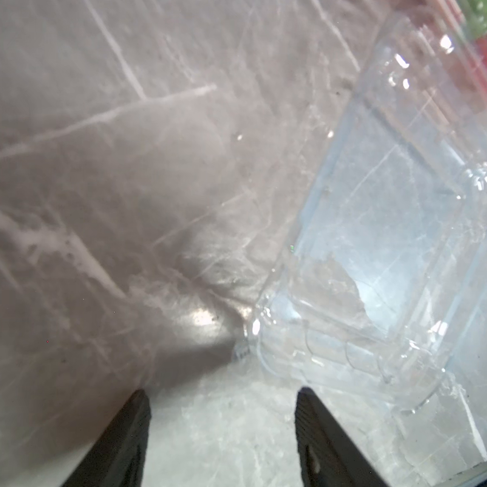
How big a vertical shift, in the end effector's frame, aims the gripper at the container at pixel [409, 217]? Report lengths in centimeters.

Up by 4 cm.

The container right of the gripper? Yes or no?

Yes.

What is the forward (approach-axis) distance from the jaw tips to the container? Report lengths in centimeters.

About 6 cm.

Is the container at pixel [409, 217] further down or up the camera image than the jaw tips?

Up.

